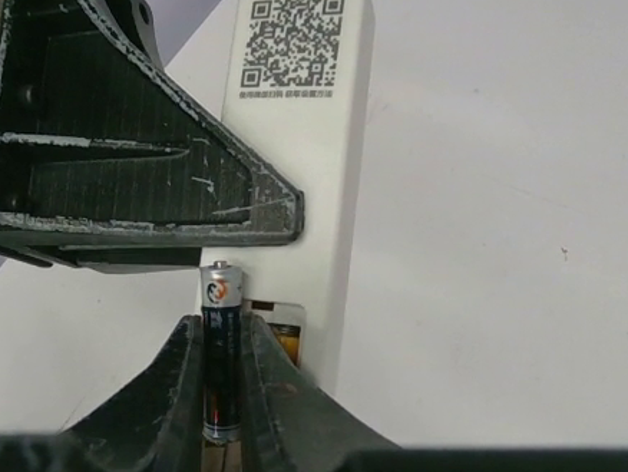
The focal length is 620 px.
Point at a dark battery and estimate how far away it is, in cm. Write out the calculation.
Position in the image: (220, 276)
Endpoints: (221, 261), (221, 444)
Size in the image = 444 - 261 = 183 px
Physical size: about 4.1 cm
Distance from the camera = focal length * physical size / size in the image = 620 * 4.1 / 183 = 13.9 cm
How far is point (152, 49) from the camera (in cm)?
21.4
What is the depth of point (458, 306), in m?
0.477
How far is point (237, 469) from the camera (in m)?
0.143
